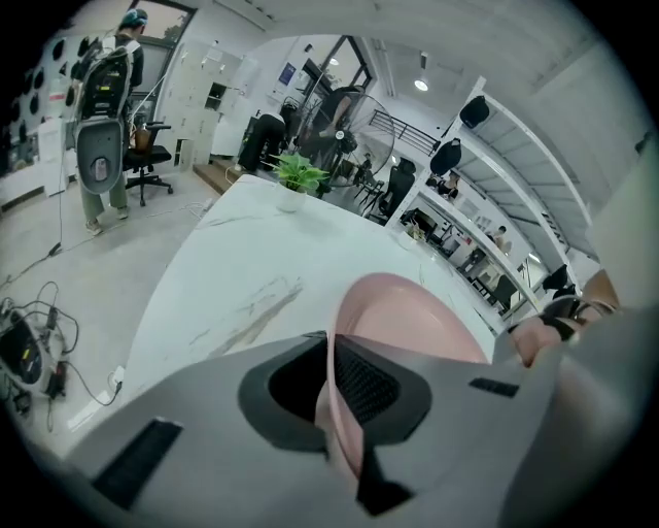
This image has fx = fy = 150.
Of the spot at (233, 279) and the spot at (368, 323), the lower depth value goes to the spot at (233, 279).
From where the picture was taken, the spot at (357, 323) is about 147 mm away.
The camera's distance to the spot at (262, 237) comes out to 186 mm.
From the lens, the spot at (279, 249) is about 185 mm away.
